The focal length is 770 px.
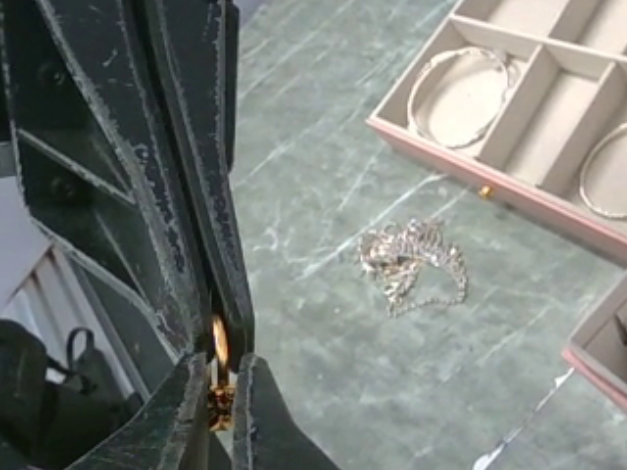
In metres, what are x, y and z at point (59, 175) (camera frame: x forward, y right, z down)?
(0.191, -0.064, -0.015)

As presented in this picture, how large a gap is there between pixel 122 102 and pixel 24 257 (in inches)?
27.52

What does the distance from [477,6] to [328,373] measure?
259mm

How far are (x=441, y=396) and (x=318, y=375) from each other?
0.09 meters

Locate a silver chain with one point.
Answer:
(412, 267)

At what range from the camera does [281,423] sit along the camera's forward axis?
0.338 feet

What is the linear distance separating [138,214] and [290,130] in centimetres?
46.8

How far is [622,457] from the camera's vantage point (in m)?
0.34

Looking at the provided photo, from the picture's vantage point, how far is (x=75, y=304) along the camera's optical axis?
71.4cm

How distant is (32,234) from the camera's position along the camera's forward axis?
79.1 cm

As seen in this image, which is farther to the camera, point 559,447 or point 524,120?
point 524,120

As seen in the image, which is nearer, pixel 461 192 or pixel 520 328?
pixel 520 328

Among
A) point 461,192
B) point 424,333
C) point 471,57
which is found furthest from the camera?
point 471,57

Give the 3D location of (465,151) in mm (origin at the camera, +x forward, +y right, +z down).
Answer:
(485, 92, -50)

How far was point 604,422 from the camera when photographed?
35.3 centimetres

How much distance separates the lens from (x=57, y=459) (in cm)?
51.9

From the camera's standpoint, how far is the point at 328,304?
19.76 inches

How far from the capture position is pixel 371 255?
49.7 centimetres
